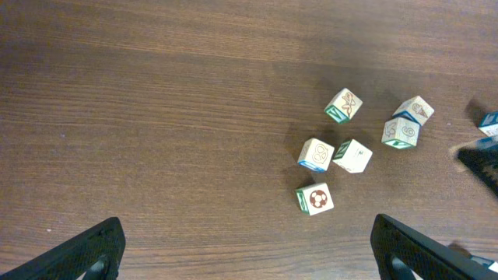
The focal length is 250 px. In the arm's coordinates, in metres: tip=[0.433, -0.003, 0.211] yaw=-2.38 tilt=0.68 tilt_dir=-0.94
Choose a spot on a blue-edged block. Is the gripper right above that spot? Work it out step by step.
Blue-edged block: pixel (303, 162)
Where the gripper would land: (229, 207)
Gap right in the image ≈ 0.090 m
Gap up in the image ≈ 0.054 m
Image right, in the arm's axes = (cos(yaw), sin(yaw)) = (cos(-2.38), sin(-2.38)) = (-0.724, -0.690)
Image up, in the arm's axes = (-sin(yaw), cos(yaw)) = (0.690, -0.724)
Move = gap right * image right + gap up * image up = 0.090 * (-0.724, -0.690) + 0.054 * (0.690, -0.724) = (-0.028, -0.101) m
New position = tip + move = (0.433, -0.003) + (-0.028, -0.101) = (0.405, -0.104) m
Length of the move = sqrt((-0.028)^2 + (-0.101)^2) = 0.105 m
Lined up (within 0.02 m)? 0.105 >= 0.02, so no
